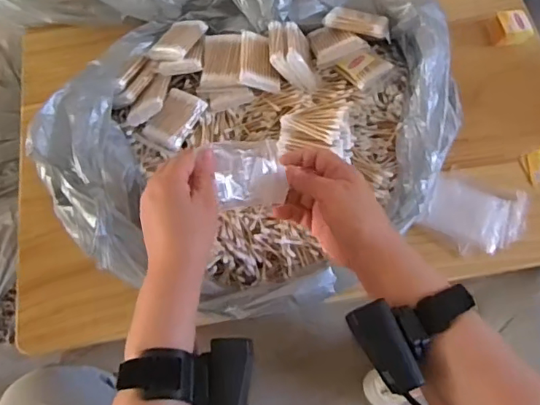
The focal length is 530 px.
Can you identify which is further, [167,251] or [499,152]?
[499,152]

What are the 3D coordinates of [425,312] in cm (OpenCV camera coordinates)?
(12.5, 8.7, 43.9)

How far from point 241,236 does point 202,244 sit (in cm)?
16.6

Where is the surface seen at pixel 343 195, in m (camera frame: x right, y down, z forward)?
(0.068, -0.009, 0.491)

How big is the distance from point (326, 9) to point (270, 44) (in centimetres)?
11.0

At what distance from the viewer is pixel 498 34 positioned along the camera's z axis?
2.504 feet

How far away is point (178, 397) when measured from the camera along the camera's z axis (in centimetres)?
40.1

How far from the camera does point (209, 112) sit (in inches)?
26.42

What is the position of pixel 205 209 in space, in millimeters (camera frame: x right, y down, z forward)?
(-57, 4, 464)

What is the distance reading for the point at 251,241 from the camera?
618 millimetres

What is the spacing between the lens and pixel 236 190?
0.51 m

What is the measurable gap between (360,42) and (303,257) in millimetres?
270

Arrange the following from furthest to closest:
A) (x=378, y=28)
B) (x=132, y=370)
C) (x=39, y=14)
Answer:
(x=39, y=14) > (x=378, y=28) > (x=132, y=370)

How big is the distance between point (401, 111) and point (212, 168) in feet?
0.94

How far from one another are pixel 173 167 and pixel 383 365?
9.46 inches

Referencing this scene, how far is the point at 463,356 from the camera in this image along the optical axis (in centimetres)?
43.0

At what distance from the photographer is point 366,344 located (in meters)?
0.44

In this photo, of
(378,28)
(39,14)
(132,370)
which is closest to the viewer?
(132,370)

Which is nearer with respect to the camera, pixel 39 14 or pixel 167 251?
pixel 167 251

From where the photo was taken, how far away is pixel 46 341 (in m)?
0.65

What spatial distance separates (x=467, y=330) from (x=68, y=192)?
445 millimetres

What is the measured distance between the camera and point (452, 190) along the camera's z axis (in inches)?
27.04

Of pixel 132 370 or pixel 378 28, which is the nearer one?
pixel 132 370
